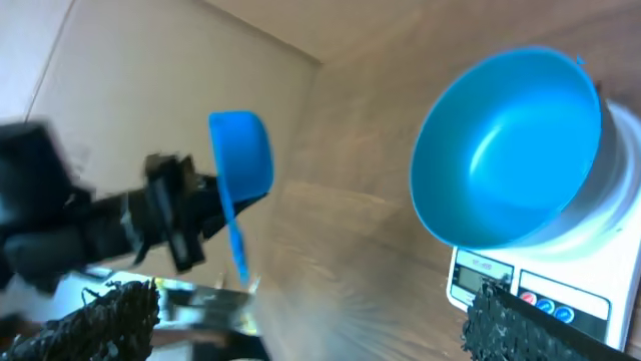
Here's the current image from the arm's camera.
Relative to my gripper, is the scale @ (x=573, y=275) on the left or the right?
=> right
right shift needed to reach the blue scoop @ (x=236, y=128)?
=> no
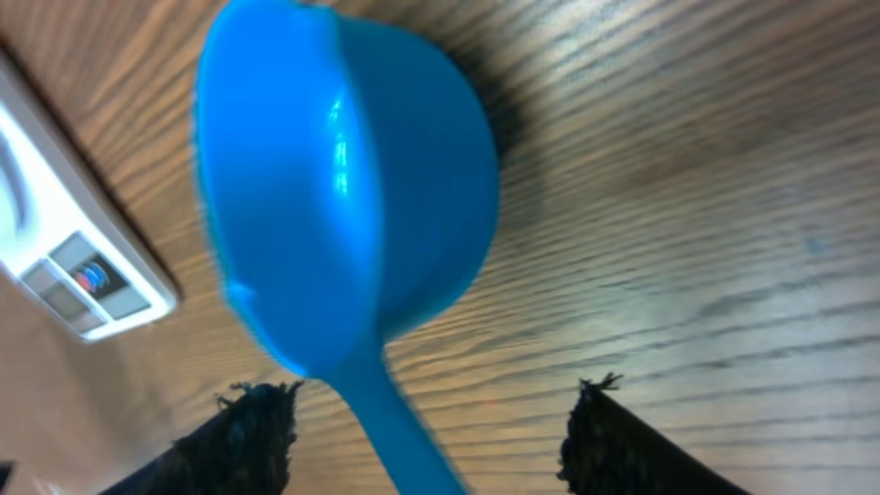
Relative to my gripper, is the scale @ (x=77, y=260) on the left or the right?
=> left
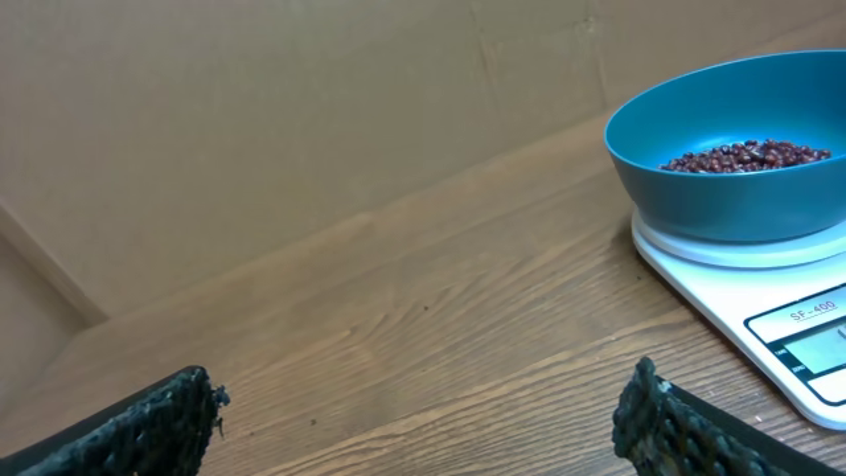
Relative to my gripper, is the bowl @ (x=759, y=98) on the left or the right?
=> right
